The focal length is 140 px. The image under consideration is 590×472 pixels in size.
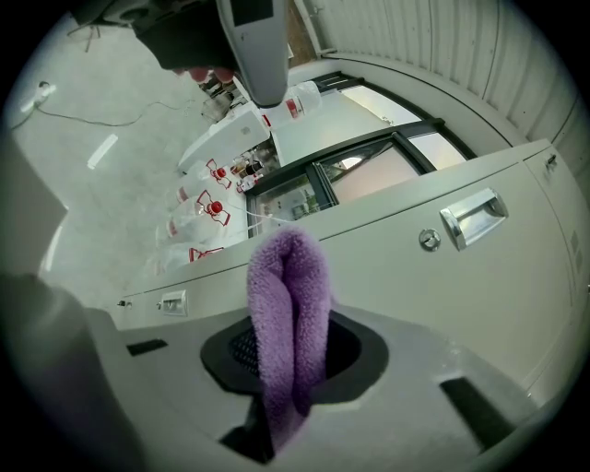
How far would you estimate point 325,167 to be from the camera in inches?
46.00

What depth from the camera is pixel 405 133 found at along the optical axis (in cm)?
92.2

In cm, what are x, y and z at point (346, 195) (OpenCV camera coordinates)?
(43.6, -31.9, 116.2)

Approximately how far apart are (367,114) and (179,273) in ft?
6.664

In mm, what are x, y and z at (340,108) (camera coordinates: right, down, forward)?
(584, -1641, 1434)

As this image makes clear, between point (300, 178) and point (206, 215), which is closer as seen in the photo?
point (206, 215)

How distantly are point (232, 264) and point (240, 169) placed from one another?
1.274 m

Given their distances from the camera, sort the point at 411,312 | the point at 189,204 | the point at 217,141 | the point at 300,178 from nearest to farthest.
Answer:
1. the point at 411,312
2. the point at 189,204
3. the point at 217,141
4. the point at 300,178

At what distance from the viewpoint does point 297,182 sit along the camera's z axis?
1.288 meters

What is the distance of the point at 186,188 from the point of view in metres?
0.772

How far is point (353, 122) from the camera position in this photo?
124.4 centimetres

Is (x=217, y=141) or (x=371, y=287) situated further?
(x=217, y=141)

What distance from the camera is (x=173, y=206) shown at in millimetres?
809

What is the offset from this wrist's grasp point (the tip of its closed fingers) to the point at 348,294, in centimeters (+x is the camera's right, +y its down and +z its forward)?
(5.7, 0.7, 1.5)

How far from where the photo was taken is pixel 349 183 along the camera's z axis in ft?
3.867

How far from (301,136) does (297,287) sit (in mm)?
1796

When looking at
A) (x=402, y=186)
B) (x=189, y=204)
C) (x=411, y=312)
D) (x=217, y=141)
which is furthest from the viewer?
(x=217, y=141)

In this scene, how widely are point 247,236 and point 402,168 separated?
141.4 cm

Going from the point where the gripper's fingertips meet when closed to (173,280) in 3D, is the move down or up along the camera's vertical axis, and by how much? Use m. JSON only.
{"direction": "down", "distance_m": 0.036}

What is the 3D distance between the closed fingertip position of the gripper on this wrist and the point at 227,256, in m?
0.107

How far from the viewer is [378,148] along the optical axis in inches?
40.95

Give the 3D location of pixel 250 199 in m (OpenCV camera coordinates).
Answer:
(-0.442, -0.312, 1.275)

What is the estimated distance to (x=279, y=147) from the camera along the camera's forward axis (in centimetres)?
153.3

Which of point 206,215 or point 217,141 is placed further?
point 217,141

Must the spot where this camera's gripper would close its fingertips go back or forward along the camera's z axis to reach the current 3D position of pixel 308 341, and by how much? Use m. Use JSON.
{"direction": "back", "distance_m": 0.048}

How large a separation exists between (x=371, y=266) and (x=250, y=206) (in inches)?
49.97

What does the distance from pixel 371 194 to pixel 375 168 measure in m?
1.247
